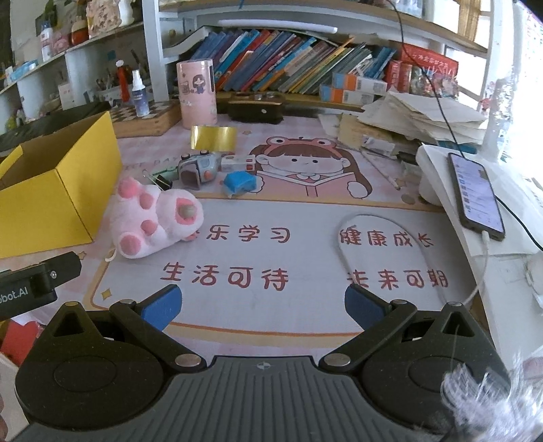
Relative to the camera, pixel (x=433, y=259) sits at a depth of 262 millimeters.
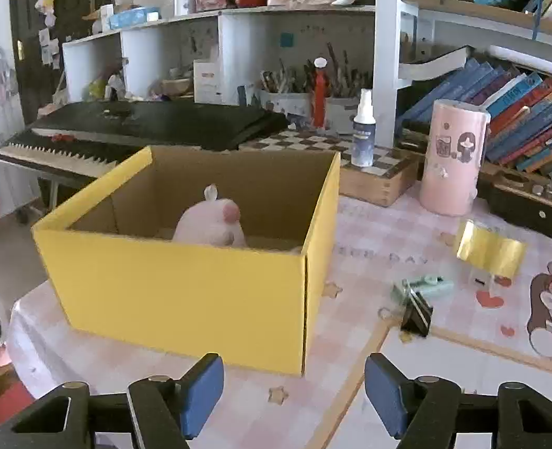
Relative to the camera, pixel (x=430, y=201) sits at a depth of 542 millimeters.
